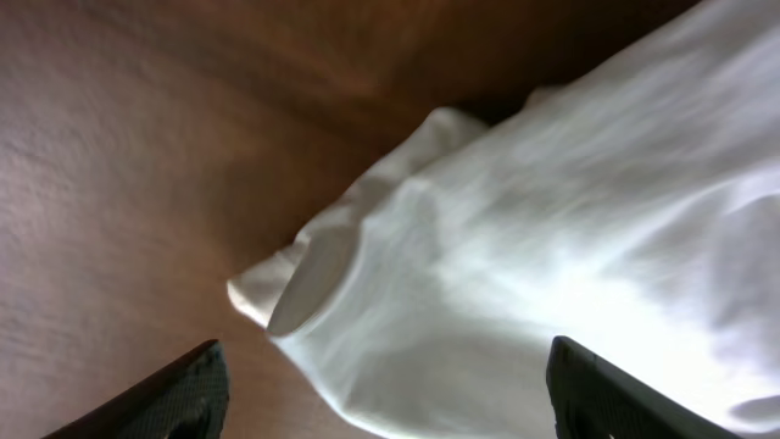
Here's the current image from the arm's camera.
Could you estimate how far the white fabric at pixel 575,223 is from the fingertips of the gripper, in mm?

Around 83 mm

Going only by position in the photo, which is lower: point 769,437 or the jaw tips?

Point 769,437

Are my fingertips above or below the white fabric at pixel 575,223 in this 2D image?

Below

